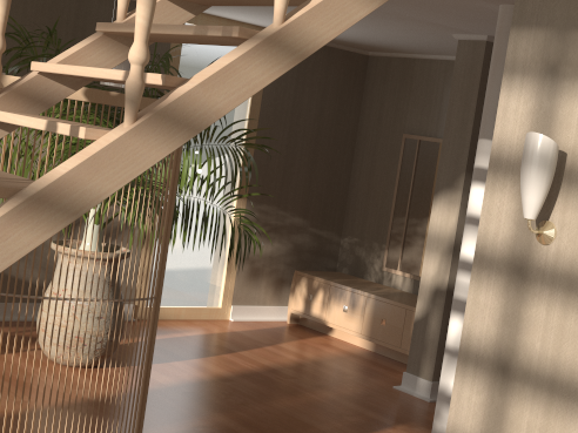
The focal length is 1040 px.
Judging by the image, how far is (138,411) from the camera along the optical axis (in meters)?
4.25

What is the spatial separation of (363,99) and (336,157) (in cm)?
58

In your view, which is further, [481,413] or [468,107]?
[468,107]

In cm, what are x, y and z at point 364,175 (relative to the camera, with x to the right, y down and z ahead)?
(66, -36, 905)

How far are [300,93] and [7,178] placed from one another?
600cm

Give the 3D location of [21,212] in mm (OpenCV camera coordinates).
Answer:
(-642, -9, 2573)

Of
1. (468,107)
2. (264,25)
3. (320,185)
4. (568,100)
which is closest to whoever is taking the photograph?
(568,100)

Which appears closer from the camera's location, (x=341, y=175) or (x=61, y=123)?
(x=61, y=123)

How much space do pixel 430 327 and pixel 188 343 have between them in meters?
1.80

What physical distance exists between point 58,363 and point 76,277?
0.54 meters

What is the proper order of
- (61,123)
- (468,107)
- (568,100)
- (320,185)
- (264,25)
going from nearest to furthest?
(61,123)
(568,100)
(468,107)
(264,25)
(320,185)

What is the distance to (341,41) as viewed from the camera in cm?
856

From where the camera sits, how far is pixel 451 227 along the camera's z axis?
6741 mm

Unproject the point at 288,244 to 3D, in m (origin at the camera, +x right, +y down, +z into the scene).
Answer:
(0.00, 0.24, 8.89)

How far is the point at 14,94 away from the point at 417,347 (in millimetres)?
4054

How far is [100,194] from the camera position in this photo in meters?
2.69

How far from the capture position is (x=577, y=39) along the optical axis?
3291 mm

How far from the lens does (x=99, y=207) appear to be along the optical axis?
6.45 meters

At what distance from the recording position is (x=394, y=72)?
348 inches

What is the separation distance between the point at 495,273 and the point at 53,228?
61.3 inches

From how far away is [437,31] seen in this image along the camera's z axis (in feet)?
22.2

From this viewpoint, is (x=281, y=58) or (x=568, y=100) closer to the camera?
(x=281, y=58)

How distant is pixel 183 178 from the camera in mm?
6320
